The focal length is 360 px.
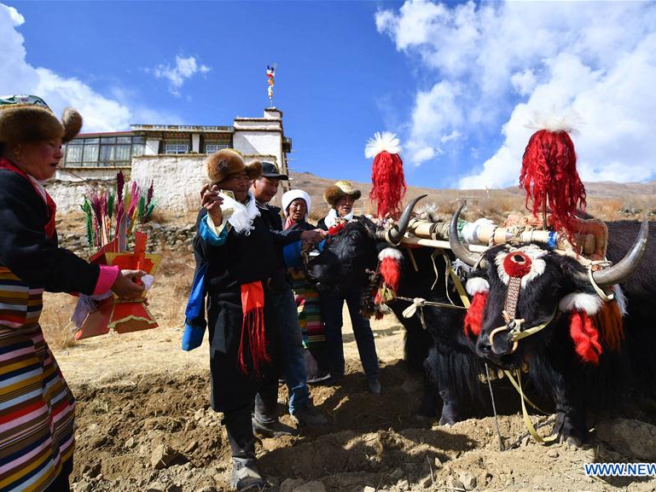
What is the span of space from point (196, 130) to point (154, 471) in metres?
21.8

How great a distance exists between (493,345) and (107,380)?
3.44m

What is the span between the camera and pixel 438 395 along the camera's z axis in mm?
3194

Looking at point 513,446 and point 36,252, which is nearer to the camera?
point 36,252

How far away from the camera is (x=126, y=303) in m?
1.87

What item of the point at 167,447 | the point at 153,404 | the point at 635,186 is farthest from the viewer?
the point at 635,186

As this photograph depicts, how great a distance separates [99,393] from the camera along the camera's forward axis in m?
3.32

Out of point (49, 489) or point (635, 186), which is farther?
point (635, 186)

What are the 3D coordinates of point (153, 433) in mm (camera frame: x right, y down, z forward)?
(-1317, 1425, 2771)

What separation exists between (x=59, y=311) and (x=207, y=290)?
690 centimetres

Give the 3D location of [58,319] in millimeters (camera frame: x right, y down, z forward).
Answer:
(-4422, 1206, 6031)

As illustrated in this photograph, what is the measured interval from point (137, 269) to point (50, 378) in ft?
2.01

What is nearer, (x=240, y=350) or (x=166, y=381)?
(x=240, y=350)

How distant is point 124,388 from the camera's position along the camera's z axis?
3423 mm

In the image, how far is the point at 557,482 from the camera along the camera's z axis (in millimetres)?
2021

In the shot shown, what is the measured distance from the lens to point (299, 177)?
207ft

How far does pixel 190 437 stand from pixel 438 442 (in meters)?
1.83

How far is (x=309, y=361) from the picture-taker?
12.8ft

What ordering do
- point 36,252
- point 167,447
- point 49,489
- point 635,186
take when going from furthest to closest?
point 635,186, point 167,447, point 49,489, point 36,252

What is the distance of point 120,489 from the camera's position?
2.27 meters

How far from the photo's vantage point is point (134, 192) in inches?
96.5

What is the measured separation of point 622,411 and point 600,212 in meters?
11.2

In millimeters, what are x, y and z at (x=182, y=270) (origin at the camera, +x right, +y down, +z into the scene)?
(-4355, 745, 10980)
